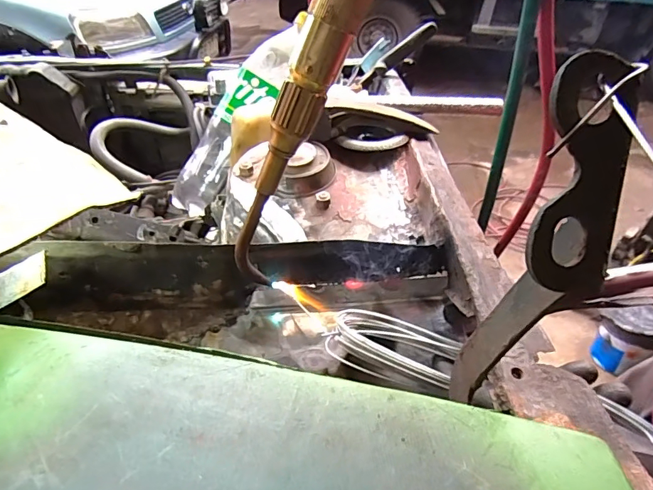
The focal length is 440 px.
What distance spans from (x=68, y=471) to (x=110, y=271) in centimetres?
19.2

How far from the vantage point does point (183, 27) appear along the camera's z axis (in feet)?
7.996

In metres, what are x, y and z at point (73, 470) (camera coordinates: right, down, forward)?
(-0.083, 0.074, 0.143)

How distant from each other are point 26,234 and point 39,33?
7.240 ft

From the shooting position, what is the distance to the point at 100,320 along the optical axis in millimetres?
326

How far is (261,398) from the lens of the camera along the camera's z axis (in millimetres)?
176

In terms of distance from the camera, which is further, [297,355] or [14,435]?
[297,355]

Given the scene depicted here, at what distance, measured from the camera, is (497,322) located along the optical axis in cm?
20.8

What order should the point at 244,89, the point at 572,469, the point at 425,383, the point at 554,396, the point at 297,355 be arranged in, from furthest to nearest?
the point at 244,89 → the point at 297,355 → the point at 425,383 → the point at 554,396 → the point at 572,469

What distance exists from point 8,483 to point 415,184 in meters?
0.375

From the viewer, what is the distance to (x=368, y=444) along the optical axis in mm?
166

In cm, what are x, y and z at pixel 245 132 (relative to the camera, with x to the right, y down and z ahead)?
(-9.7, -13.5, 52.5)

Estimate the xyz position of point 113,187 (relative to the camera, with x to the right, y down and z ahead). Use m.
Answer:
(-0.137, -0.037, 0.280)

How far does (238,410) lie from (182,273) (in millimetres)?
175

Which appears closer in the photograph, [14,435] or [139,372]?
[14,435]

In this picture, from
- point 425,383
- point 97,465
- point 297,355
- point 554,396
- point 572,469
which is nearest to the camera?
point 97,465

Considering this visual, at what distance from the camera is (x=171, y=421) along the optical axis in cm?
16.3

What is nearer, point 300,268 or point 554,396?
point 554,396

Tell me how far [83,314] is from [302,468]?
24.5 cm

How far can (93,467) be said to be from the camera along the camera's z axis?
0.145 m

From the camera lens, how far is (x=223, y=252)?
32.2cm

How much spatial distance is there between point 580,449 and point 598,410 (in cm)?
6.2

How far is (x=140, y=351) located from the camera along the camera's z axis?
0.186 m
